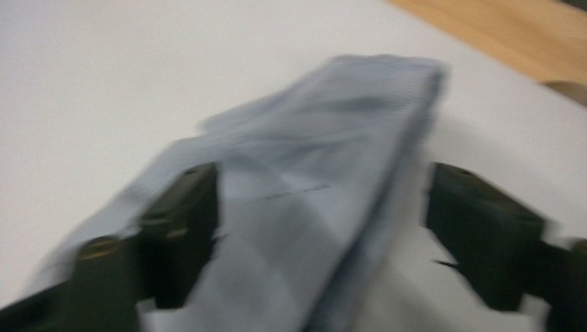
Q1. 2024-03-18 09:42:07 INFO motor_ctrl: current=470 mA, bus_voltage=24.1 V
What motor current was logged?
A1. The logged motor current was 470 mA.

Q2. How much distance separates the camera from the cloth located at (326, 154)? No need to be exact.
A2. approx. 17 cm

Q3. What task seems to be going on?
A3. Picking up or folding fabric

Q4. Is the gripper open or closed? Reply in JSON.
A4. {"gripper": "open"}

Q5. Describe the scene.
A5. A rumpled grey-blue fabric item lies on a plain whitish surface, with a light wood-coloured strip at the top right. Two dark gripper fingers reach in from the lower part of the view, one on each side. The whole picture is blurry.

